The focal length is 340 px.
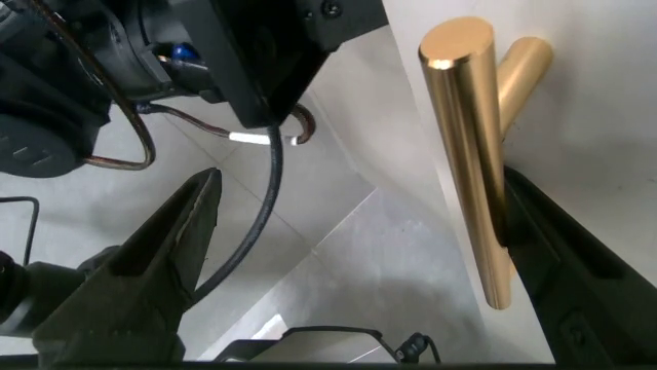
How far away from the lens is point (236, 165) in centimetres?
60.2

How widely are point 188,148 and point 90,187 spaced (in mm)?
156

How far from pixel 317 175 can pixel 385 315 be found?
1.075 feet

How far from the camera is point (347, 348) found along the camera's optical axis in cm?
47.9

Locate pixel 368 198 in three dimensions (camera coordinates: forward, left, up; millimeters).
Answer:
(837, -102, -39)

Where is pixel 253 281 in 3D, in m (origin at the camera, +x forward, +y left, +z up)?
(0.815, 0.179, -0.237)

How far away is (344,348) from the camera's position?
1.581 feet

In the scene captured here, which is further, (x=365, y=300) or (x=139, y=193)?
(x=365, y=300)

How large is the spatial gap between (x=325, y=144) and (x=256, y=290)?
0.427 metres

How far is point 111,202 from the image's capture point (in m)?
0.540

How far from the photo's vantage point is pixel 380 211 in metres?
0.834

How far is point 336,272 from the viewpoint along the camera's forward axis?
81.1 cm

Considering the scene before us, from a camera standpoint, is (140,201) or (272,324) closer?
(140,201)

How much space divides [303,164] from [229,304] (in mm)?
418

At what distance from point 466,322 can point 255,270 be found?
467 millimetres

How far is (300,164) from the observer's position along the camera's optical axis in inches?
26.23

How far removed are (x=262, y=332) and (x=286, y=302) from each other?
0.096 meters

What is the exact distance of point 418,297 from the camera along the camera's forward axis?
696 mm

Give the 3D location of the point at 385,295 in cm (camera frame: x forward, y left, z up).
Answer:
(73.0, -12.7, -24.4)

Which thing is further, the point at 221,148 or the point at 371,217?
the point at 371,217

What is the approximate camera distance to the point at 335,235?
85.5 centimetres
